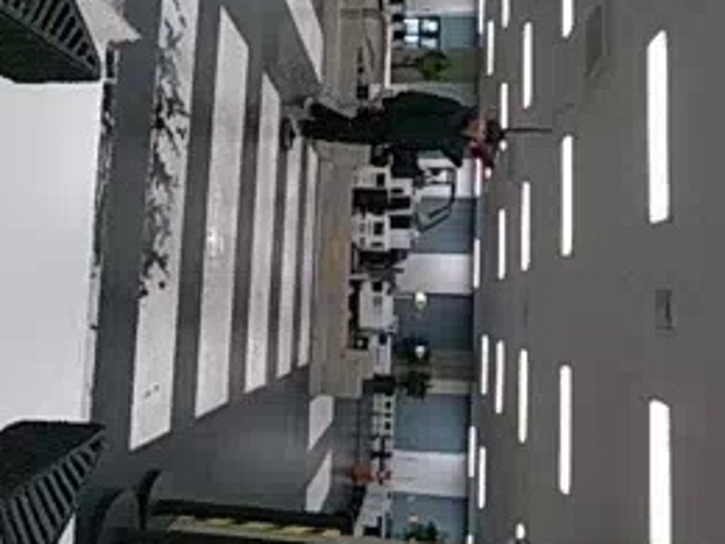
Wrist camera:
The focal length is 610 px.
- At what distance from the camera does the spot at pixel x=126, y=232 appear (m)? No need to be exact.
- Its depth is about 2.3 m.
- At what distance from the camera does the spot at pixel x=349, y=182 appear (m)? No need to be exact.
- Its depth is about 8.1 m.
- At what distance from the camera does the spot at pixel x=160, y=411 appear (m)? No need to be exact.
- Its depth is about 2.7 m.
